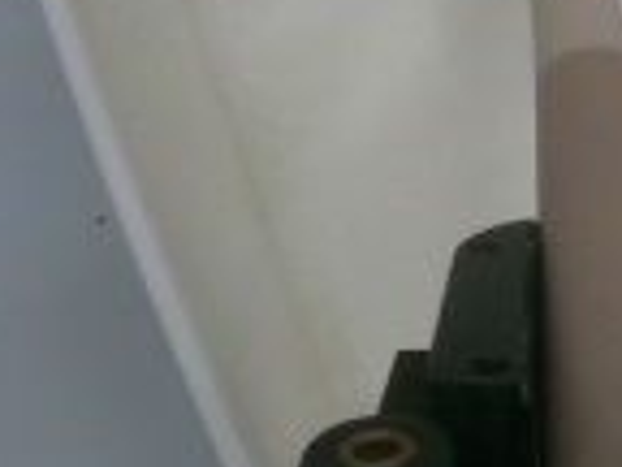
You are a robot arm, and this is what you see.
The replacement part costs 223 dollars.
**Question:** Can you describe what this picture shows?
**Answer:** A blurry close view of a pale, off-white surface with a blue-grey area on the left, a black mechanical part at the lower right and a brownish-pink band along the right edge.

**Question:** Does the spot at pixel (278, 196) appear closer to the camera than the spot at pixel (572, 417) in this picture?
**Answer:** No

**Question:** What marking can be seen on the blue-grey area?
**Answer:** A small dark speck

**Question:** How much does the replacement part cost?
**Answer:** The replacement part costs 223 dollars.

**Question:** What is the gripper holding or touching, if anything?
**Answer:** Nothing that can be clearly seen

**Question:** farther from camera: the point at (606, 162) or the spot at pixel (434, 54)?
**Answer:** The spot at pixel (434, 54)

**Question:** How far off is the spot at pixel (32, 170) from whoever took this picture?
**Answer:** 21.2 centimeters

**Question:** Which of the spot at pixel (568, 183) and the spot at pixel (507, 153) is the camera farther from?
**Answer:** The spot at pixel (507, 153)

